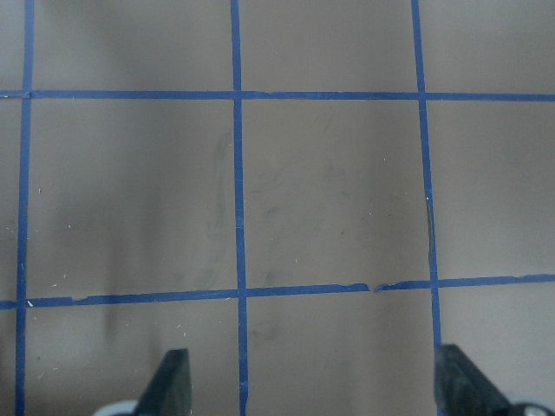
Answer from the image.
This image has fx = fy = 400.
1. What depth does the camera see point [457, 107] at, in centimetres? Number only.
52
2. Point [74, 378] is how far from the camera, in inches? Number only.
18
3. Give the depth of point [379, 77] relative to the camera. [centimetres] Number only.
51
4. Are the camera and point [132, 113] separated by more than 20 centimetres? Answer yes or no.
Yes
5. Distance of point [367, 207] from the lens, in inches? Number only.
20
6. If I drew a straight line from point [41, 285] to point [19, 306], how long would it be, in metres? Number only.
0.03
